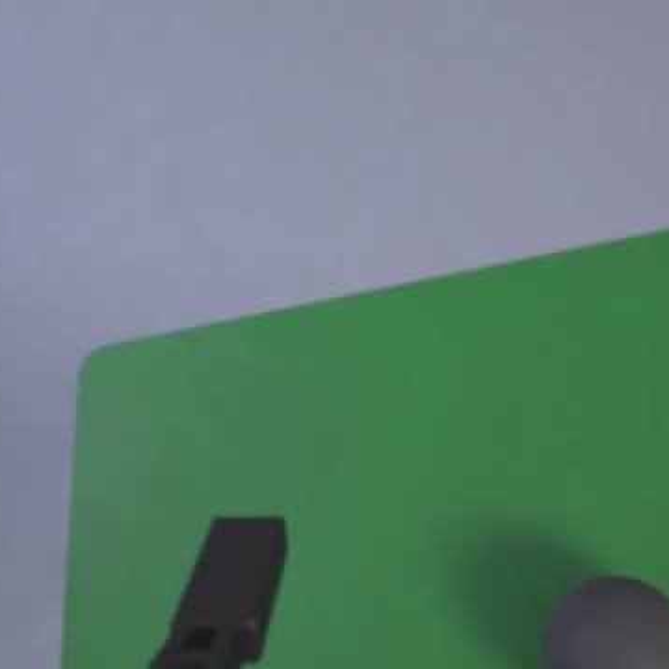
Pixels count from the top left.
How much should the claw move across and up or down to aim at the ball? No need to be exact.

right: 3 centimetres / down: 6 centimetres

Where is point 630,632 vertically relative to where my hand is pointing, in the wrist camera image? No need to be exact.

down: 6 centimetres

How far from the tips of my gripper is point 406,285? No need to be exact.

17 centimetres

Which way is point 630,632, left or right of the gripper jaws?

right

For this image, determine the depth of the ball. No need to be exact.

19 centimetres

